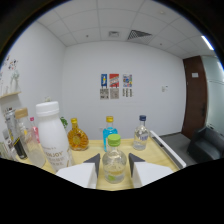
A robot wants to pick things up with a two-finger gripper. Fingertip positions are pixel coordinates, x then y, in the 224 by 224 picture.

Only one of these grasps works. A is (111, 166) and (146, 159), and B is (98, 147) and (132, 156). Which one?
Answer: B

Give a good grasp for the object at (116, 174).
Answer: [[101, 156], [128, 152]]

